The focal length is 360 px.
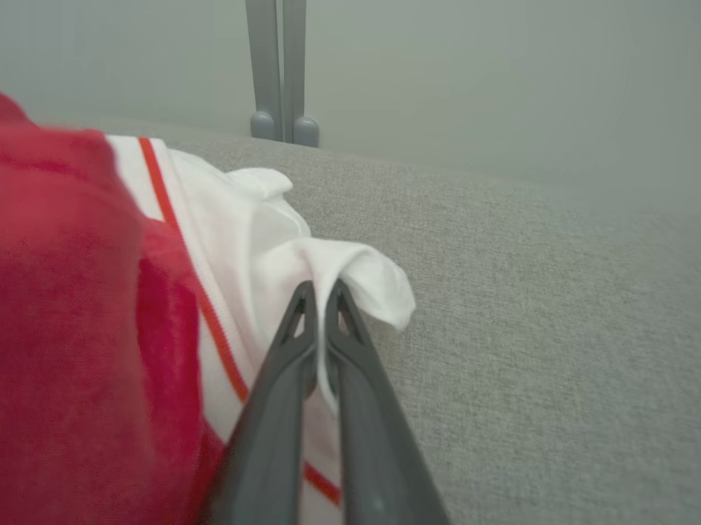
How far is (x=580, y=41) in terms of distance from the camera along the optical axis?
431 millimetres

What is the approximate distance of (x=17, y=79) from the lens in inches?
21.50

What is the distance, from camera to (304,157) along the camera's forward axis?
0.844 feet

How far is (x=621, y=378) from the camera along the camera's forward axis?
0.160 m

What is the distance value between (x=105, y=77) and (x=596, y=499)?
73.0 centimetres

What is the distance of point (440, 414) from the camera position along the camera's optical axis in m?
0.137

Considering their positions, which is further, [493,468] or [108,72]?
[108,72]

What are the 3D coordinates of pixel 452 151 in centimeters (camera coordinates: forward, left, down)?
(55.2, -14.9, -16.5)

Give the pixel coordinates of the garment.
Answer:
(279,240)

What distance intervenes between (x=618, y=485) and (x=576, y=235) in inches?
5.50

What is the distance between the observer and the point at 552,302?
18.4 centimetres

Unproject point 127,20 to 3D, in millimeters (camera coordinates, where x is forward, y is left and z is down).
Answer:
(464, 314, -345)

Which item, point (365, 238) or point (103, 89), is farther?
point (103, 89)

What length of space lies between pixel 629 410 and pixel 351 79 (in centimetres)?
47.5

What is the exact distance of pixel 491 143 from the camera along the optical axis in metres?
0.535

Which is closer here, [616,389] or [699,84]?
[616,389]

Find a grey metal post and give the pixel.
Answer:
[266,73]

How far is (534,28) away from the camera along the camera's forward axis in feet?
1.400

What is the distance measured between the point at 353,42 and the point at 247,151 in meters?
0.296
